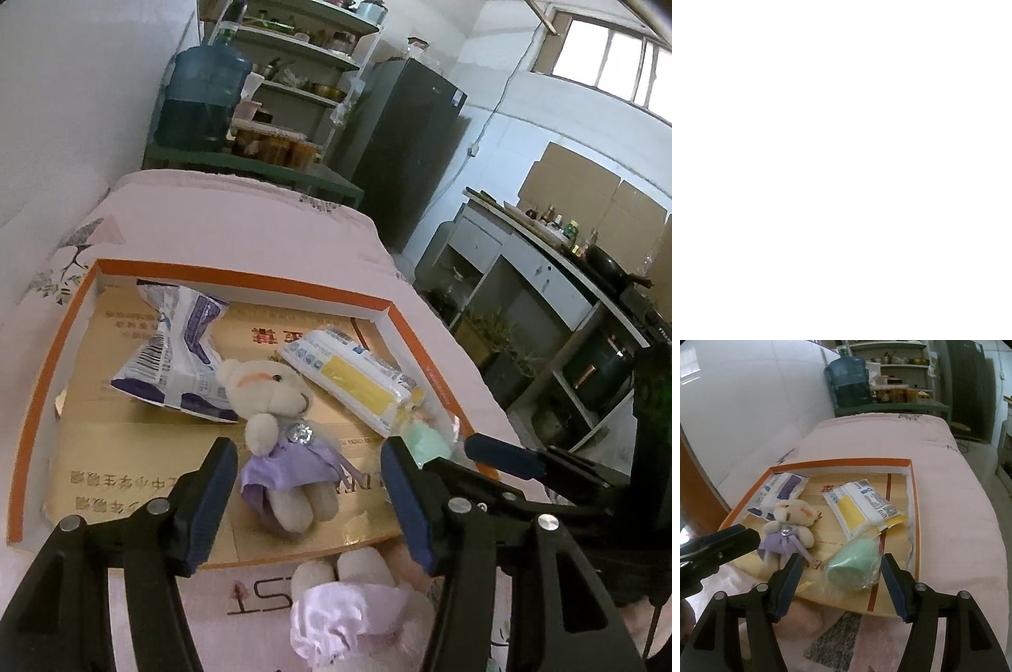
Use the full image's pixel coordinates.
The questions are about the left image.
How far back is the spot at (264,221) relative to the shallow orange-rimmed tray at pixel (90,448), as seen by the camera? A rough figure will do. Spell it out. Answer: Thirty-four centimetres
How far back is the spot at (305,297) relative to the white-and-yellow packet at pixel (357,378), as seen by the camera? A rough figure will do. Spell it out. Answer: Six centimetres
How far back is the spot at (513,244) relative to the crumpled white-and-purple packet at pixel (175,357), as seen by the camera? A rough figure will do. Spell it out. Answer: One hundred one centimetres
What is the distance between the camera and the spot at (153,385)? A rough figure will do. Spell it out. Answer: Fifteen centimetres
Relative to the camera, is the spot at (238,342) farther off than the spot at (175,461)? (Y/N) Answer: Y
How far back from the lens is the lilac dress at pixel (296,466)? A rough figure will do. Spell it out. Answer: Fourteen centimetres
What's the distance to the spot at (463,462) from the camera position? A rough figure will do. Spell it out. Answer: Nineteen centimetres
